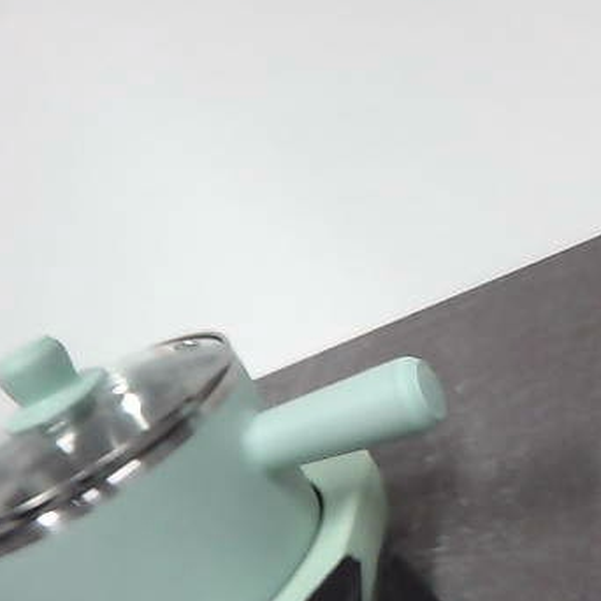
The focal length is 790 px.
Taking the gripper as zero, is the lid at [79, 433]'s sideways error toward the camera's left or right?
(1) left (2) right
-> 1
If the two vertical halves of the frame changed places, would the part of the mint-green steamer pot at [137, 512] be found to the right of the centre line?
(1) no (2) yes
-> 2
